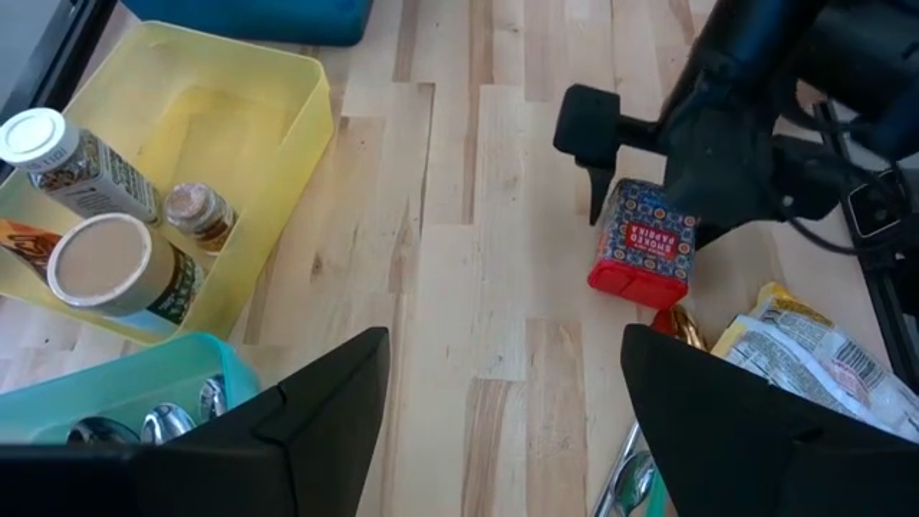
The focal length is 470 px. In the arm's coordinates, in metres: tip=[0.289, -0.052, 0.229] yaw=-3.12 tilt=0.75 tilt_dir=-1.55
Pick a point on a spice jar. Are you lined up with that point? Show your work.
Spice jar: pixel (78, 171)
Where the gripper would land if lowered vertically: (481, 423)
Gap right in the image ≈ -0.280 m
Gap up in the image ≈ 0.161 m
Image right, in the arm's axes = (cos(yaw), sin(yaw)) = (cos(-3.12), sin(-3.12)) = (-1.000, -0.022)
Image up, in the arm's axes = (-sin(yaw), cos(yaw)) = (0.022, -1.000)
Move = gap right * image right + gap up * image up = -0.280 * (-1.000, -0.022) + 0.161 * (0.022, -1.000) = (0.284, -0.155) m
New position = tip + move = (0.289, -0.052) + (0.284, -0.155) = (0.573, -0.207) m
Length of the move = sqrt(0.284^2 + (-0.155)^2) = 0.324 m
Lined up (within 0.02 m)? 0.324 >= 0.02, so no
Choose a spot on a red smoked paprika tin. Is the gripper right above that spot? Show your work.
Red smoked paprika tin: pixel (646, 250)
Where the gripper would land if lowered vertically: (481, 423)
Gap right in the image ≈ 0.121 m
Gap up in the image ≈ 0.114 m
Image right, in the arm's axes = (cos(yaw), sin(yaw)) = (cos(-3.12), sin(-3.12)) = (-1.000, -0.022)
Image up, in the arm's axes = (-sin(yaw), cos(yaw)) = (0.022, -1.000)
Move = gap right * image right + gap up * image up = 0.121 * (-1.000, -0.022) + 0.114 * (0.022, -1.000) = (-0.118, -0.117) m
New position = tip + move = (0.289, -0.052) + (-0.118, -0.117) = (0.171, -0.169) m
Length of the move = sqrt((-0.118)^2 + (-0.117)^2) = 0.166 m
Lined up (within 0.02 m)? 0.166 >= 0.02, so no
